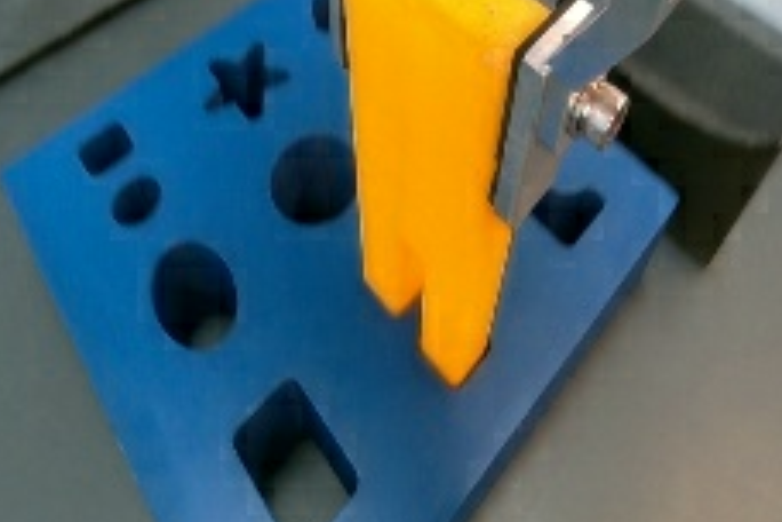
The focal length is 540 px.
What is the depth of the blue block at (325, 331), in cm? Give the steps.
Actual size ≈ 23.6 cm
Edge pixels: (51, 138), (505, 458)
Size in the image = √((505 - 51)² + (458 - 138)²) = 555 px
Depth = focal length · actual size / size in the image = 540 · 23.6 / 555 = 23.0 cm
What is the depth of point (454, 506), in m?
0.180
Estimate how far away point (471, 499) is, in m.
0.194
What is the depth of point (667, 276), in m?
0.281
